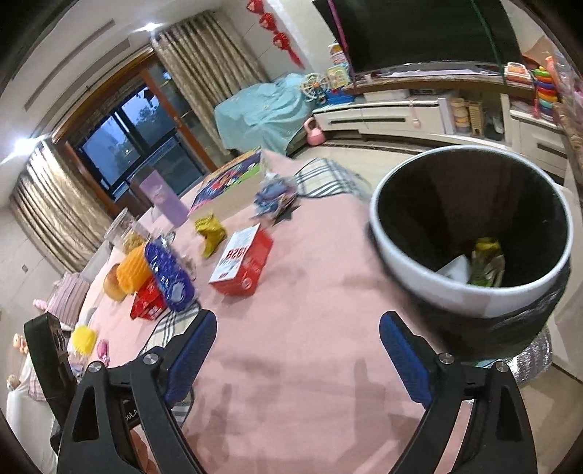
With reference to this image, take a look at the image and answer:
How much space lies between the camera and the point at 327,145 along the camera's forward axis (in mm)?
1783

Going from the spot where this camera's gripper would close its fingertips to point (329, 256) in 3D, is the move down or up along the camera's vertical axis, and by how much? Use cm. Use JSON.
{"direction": "up", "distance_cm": 3.1}

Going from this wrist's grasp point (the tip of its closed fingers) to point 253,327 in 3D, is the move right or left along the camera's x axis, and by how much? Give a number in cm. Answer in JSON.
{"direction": "left", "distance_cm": 4.3}

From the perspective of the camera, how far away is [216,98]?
6.794 feet

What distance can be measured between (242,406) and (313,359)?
7.6cm

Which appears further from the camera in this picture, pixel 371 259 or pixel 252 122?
pixel 252 122

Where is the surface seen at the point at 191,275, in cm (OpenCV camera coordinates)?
(-16.6, 4.0, 32.9)

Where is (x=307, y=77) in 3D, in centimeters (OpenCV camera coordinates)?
(9.6, -147.9, 150.5)

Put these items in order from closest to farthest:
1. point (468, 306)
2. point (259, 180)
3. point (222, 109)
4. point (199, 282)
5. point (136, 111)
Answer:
1. point (468, 306)
2. point (199, 282)
3. point (259, 180)
4. point (222, 109)
5. point (136, 111)

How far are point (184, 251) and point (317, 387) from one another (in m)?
0.381

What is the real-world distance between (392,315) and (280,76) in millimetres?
2829

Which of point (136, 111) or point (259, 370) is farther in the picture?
point (136, 111)

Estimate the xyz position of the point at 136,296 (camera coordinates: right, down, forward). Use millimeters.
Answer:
(-257, 74, 289)

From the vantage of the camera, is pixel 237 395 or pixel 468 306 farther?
pixel 237 395

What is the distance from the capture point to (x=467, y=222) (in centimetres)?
23.0

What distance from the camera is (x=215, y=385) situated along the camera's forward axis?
177 millimetres

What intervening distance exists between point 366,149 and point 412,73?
2.156ft

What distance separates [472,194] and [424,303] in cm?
18.1

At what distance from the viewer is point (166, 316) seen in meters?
0.293

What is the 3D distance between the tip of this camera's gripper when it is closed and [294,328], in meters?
0.064

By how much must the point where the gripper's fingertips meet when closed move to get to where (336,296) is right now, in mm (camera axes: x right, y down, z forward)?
(33, 3, 57)

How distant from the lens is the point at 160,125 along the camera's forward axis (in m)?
2.900

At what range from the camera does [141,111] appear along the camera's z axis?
2.537 metres

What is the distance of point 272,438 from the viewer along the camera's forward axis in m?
0.123

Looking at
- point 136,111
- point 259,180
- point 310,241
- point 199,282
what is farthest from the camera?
point 136,111

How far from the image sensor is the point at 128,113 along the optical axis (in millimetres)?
2422

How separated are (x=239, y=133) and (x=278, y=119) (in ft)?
1.706
